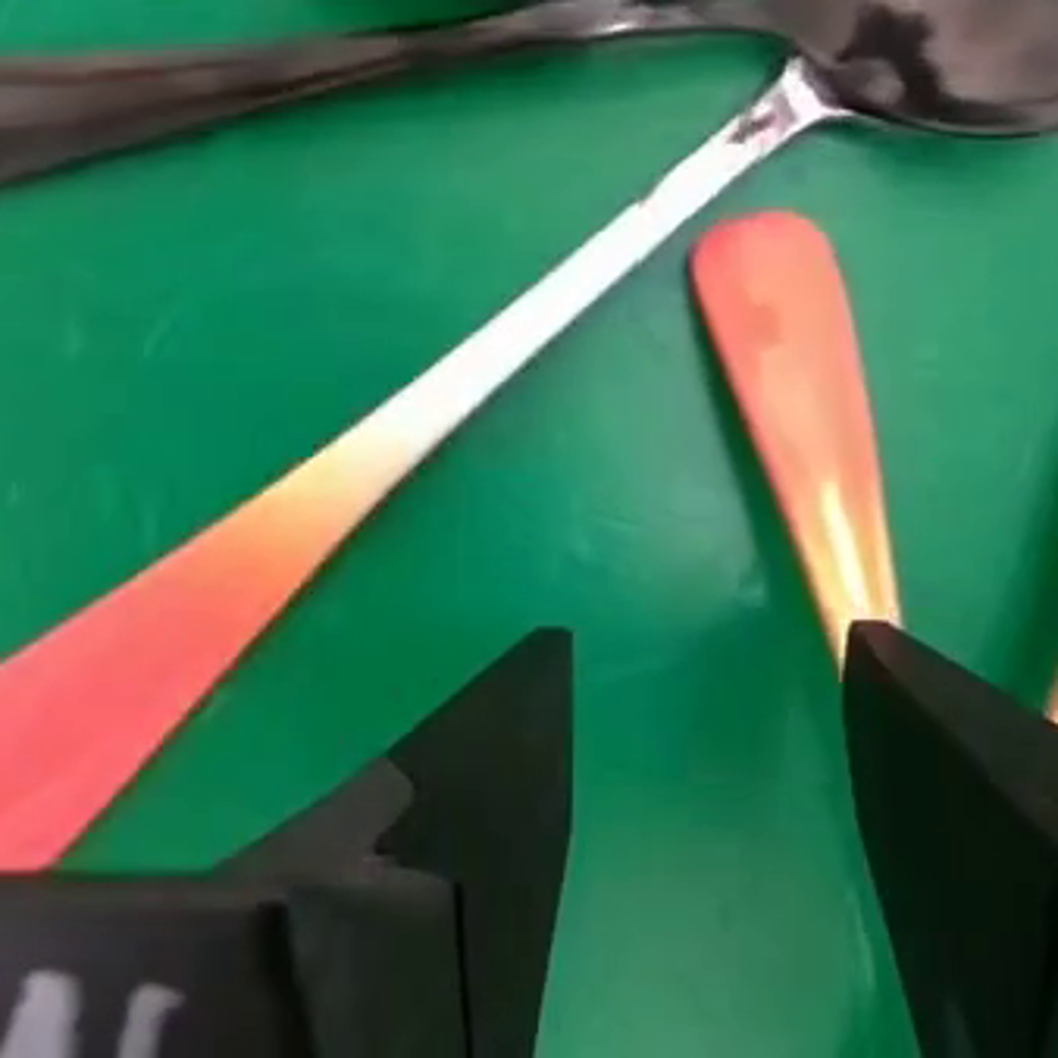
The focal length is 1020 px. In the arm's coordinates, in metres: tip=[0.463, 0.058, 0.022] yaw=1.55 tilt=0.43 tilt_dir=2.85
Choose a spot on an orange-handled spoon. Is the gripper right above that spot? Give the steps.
Orange-handled spoon: pixel (802, 467)
Where the gripper would land: (667, 657)
Gap right in the image ≈ 0.015 m
Gap up in the image ≈ 0.022 m
Image right, in the arm's axes = (cos(yaw), sin(yaw)) = (cos(1.55), sin(1.55)) = (0.021, 1.000)
Image up, in the arm's axes = (-sin(yaw), cos(yaw)) = (-1.000, 0.021)
Move = gap right × image right + gap up × image up = 0.015 × (0.021, 1.000) + 0.022 × (-1.000, 0.021) = (-0.022, 0.015) m
New position = tip + move = (0.463, 0.058) + (-0.022, 0.015) = (0.441, 0.073) m
Distance to move = √((-0.022)² + 0.015²) = 0.027 m
Lined up (within 0.02 m)? 0.027 ≥ 0.02, so no
